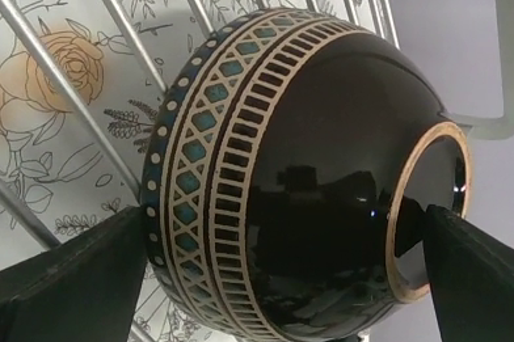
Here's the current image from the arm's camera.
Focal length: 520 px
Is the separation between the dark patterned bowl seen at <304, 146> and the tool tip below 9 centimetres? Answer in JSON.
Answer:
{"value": true}
